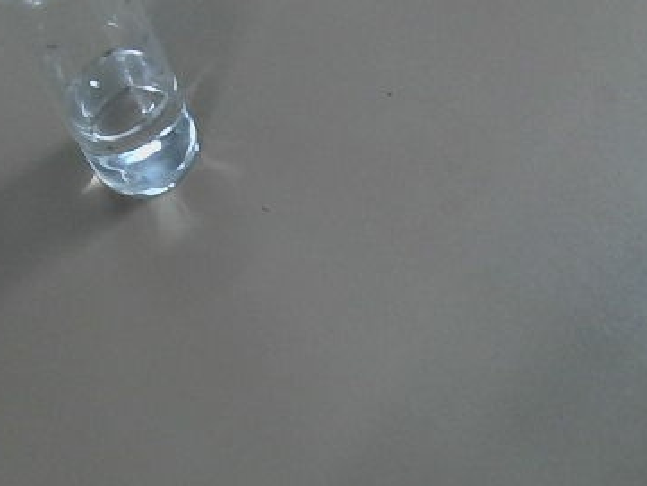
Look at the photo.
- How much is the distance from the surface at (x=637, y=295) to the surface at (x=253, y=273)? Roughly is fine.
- Close to 0.19 metres.
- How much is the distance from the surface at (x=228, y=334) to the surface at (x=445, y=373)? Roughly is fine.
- Close to 0.11 metres.
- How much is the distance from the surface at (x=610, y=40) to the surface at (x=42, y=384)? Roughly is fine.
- Close to 0.35 metres.
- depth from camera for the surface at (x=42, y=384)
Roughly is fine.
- Somewhere near 0.40 metres.
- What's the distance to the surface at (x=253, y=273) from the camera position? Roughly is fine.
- 0.42 metres.
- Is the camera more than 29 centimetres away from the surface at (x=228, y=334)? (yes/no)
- yes
